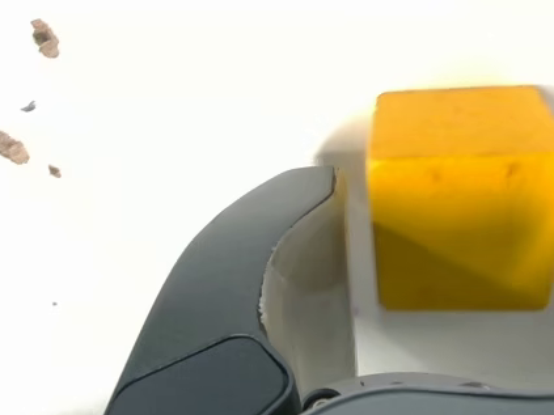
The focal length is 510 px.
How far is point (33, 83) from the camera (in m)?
0.14
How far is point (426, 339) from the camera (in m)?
0.18
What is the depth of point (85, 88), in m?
0.14
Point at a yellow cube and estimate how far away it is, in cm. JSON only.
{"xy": [469, 198], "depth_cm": 9.9}
